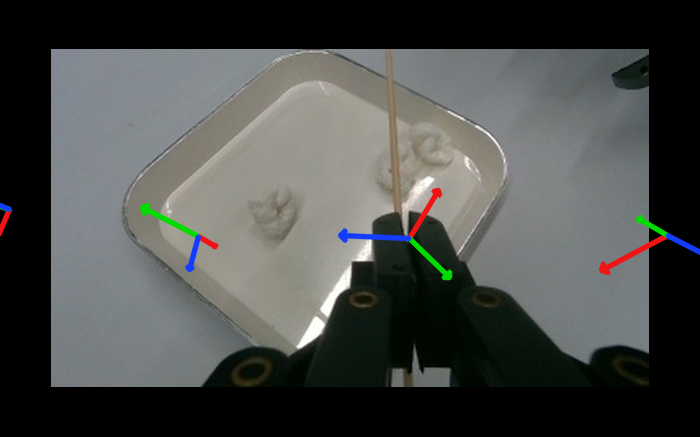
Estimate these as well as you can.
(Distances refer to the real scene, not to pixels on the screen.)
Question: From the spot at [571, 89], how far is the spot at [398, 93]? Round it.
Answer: 12 cm

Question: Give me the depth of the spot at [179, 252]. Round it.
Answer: 18 cm

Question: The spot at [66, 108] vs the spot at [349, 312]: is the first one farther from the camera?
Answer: yes

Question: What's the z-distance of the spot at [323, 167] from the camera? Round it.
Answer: 20 cm

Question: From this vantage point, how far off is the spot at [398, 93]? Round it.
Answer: 20 cm

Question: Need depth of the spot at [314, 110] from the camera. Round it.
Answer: 22 cm

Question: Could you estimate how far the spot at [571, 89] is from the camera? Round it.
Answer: 22 cm

